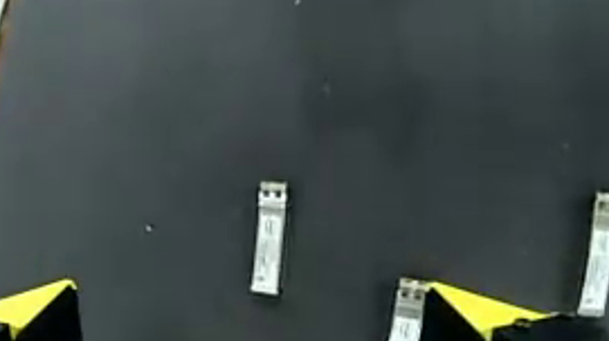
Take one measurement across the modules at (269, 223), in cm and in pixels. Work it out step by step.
Physical span ≈ 5.8 cm
Edge pixels: (264, 295), (273, 183)
Apparent span = sqrt((273 - 264)^2 + (295 - 183)^2) = 112 px
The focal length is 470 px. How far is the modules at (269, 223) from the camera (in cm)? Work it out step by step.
Depth = focal length * physical span / apparent span = 470 * 5.8 / 112 = 24.3 cm
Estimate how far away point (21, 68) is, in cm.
35.9
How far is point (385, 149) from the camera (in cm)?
22.6
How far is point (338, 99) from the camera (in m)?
0.243
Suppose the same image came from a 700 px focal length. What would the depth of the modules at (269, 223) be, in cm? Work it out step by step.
Depth = focal length * physical span / apparent span = 700 * 5.8 / 112 = 36.2 cm
